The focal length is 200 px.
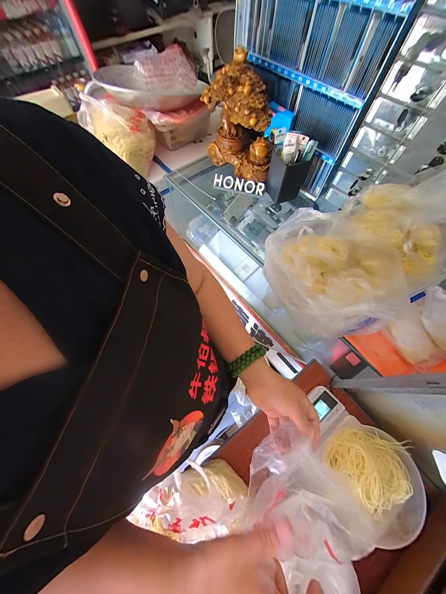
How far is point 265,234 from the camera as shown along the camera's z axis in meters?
0.908

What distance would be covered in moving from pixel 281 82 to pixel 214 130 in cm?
40.4

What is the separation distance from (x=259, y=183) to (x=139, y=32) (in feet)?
7.408

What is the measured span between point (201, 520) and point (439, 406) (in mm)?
363

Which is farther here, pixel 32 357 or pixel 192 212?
pixel 192 212

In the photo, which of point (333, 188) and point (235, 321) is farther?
point (333, 188)

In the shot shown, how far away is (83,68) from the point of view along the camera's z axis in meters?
1.603

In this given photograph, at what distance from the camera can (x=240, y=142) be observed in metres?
0.680

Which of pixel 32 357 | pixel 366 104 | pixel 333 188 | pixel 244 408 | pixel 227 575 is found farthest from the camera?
pixel 244 408

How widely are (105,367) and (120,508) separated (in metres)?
0.144

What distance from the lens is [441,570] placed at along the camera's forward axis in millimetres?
302

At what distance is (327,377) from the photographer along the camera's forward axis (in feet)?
1.606

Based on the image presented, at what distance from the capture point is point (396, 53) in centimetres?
38.5

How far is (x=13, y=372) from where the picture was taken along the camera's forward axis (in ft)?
0.423

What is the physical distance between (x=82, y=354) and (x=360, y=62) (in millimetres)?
714

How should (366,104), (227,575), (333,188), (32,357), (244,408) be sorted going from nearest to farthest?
(32,357), (227,575), (366,104), (333,188), (244,408)

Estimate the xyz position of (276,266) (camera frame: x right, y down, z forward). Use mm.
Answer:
(111, -63, 408)

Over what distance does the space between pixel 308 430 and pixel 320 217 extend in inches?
15.36

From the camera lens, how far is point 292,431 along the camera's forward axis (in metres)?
0.311

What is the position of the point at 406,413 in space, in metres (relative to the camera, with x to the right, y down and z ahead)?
(0.333, 0.211, 0.358)

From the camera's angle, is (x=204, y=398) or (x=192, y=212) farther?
(x=192, y=212)

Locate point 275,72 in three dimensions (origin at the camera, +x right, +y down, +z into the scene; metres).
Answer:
(0.146, -0.629, 0.553)

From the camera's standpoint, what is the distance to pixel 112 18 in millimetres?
1598
